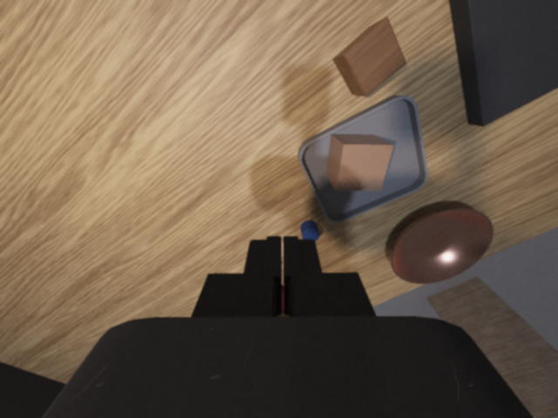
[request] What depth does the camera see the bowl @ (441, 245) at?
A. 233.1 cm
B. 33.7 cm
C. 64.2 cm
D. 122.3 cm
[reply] B.
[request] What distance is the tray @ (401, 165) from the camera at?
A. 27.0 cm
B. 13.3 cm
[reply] A.
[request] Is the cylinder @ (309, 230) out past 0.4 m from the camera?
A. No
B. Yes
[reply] A.
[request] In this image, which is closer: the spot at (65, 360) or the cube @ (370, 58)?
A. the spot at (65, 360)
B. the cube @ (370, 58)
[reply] B.
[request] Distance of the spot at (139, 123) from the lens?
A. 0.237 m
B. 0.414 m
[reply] A.
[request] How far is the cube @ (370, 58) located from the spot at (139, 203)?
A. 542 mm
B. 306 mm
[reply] B.
